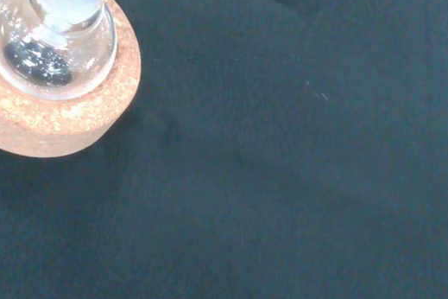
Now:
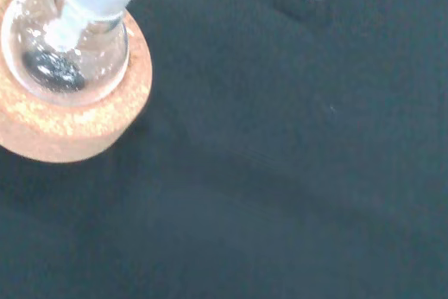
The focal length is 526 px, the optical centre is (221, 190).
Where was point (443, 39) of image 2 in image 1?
[434, 22]
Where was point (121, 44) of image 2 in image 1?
[107, 35]
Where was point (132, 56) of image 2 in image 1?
[120, 47]
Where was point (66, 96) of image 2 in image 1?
[53, 90]
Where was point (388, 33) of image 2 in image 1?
[378, 16]
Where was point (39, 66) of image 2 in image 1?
[23, 61]
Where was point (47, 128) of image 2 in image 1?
[33, 124]
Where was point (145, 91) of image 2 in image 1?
[134, 82]
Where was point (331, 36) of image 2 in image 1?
[322, 21]
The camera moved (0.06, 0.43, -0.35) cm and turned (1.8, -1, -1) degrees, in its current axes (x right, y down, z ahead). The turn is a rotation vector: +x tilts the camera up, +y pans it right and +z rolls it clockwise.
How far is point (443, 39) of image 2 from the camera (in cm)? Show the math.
In image 1: (434, 22)
Lens distortion: small
Corrected for the turn = (434, 22) rotated by (-1.8, 1, 1) degrees = (445, 43)
Shift in y = 43 - 39 = 4 px, too small to triangulate
Depth by eye ≈ 41.7 cm
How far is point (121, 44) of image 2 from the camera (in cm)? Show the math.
In image 1: (107, 35)
Lens distortion: small
Corrected for the turn = (107, 35) rotated by (-1.8, 1, 1) degrees = (120, 51)
Shift in y = 51 - 44 = 7 px, too small to triangulate
Depth by eye ≈ 21.6 cm
